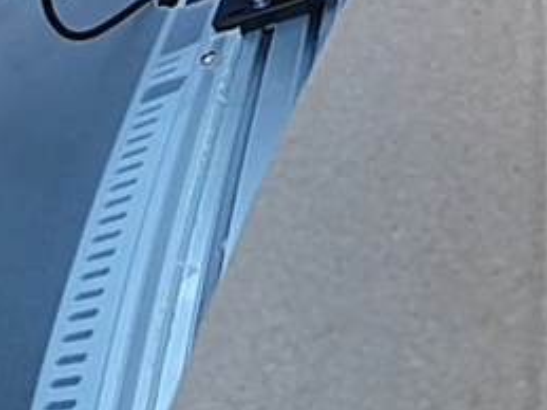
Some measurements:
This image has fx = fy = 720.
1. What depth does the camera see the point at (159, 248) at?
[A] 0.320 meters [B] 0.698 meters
[A]
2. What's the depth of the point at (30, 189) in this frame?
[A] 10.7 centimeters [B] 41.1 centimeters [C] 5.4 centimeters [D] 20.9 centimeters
[B]
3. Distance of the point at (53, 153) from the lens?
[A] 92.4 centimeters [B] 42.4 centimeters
[B]
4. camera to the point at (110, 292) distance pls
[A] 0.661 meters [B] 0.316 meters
[B]
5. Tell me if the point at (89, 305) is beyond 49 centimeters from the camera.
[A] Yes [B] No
[B]
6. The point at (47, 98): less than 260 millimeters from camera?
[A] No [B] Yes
[A]
